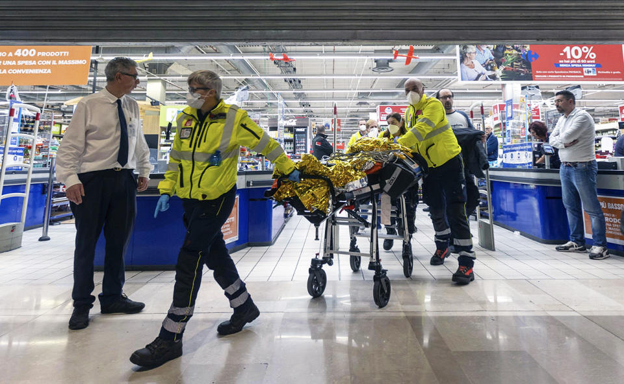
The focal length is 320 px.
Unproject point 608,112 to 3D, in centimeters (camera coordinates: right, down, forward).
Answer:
(2080, -560, 2244)

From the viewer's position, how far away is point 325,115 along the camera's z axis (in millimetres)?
24859

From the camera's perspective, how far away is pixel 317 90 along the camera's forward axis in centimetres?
1445

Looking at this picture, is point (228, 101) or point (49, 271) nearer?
point (49, 271)

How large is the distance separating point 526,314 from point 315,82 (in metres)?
15.0

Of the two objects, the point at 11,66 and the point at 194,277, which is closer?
the point at 194,277

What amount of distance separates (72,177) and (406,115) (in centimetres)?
282

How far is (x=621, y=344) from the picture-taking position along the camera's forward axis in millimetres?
1777

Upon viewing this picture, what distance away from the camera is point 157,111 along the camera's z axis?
19.7 feet

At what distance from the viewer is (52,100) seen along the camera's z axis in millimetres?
16422

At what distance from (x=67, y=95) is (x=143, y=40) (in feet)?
58.8

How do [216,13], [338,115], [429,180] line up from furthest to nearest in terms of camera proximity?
[338,115]
[429,180]
[216,13]

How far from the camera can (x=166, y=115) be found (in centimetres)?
755

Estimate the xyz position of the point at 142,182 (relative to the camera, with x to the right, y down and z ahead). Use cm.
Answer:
(-132, -7, 249)

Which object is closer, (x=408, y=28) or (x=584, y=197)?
(x=408, y=28)

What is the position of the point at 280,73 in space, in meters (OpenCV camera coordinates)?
(-1.43, -5.41, 14.56)

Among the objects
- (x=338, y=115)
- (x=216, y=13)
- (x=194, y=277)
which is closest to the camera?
(x=194, y=277)

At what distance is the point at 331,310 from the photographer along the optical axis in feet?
7.43

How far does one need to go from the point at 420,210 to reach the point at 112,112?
723cm

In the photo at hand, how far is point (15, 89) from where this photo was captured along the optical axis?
4875 millimetres

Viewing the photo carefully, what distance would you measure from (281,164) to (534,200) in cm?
415

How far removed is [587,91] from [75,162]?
20383 mm

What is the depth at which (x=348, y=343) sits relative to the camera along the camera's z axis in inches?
71.7
